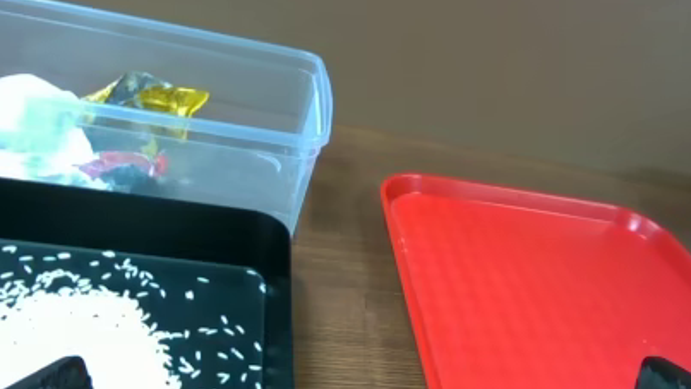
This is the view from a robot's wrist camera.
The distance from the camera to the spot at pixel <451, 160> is 61.6 cm.
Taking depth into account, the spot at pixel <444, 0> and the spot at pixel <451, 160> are 16.9 cm apart.
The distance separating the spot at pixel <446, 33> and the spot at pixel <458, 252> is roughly 25.1 cm.
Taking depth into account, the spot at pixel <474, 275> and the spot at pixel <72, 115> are 30.2 cm apart.
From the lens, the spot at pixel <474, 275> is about 43.6 cm away.
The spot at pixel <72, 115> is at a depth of 32.9 cm.
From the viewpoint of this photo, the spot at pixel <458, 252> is 45.7 cm away.
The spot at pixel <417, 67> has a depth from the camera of 60.0 cm.
